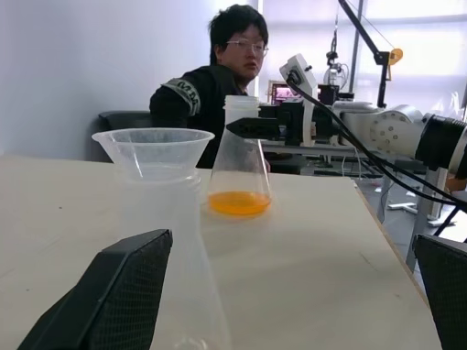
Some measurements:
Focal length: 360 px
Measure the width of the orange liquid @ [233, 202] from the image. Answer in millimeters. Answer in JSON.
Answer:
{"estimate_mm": 30}
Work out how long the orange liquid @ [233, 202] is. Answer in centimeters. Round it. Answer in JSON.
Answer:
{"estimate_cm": 8}
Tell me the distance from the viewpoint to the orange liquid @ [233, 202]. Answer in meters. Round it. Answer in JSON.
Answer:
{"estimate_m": 0.45}
